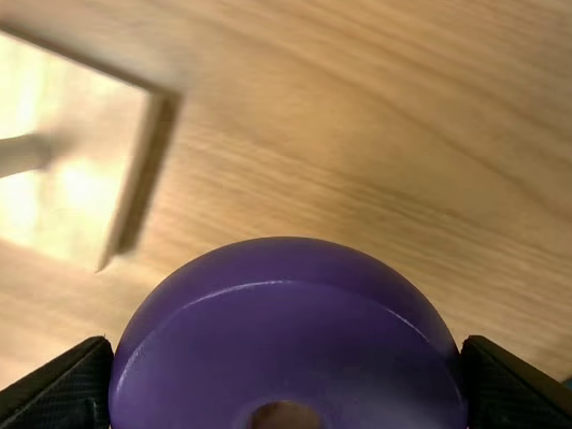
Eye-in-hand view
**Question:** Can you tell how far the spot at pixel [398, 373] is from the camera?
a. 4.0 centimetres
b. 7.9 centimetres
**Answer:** b. 7.9 centimetres

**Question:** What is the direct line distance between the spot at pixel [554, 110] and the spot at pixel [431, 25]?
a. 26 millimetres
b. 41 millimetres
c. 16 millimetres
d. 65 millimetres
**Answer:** d. 65 millimetres

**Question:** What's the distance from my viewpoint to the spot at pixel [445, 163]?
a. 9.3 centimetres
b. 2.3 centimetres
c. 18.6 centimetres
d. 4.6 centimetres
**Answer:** c. 18.6 centimetres

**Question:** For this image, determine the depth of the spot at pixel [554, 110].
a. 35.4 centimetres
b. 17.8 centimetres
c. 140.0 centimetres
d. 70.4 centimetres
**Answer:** b. 17.8 centimetres

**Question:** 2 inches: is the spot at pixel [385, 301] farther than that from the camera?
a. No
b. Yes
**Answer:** b. Yes

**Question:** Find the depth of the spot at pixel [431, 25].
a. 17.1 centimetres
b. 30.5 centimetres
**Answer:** a. 17.1 centimetres

